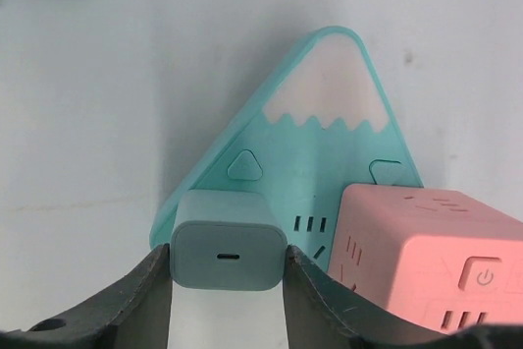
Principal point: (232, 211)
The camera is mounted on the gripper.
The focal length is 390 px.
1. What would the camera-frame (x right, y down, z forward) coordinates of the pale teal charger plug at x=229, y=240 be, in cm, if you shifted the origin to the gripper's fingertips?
(0.0, -0.6, -1.0)
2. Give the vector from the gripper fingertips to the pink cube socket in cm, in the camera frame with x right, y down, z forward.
(7.4, 0.1, -1.9)
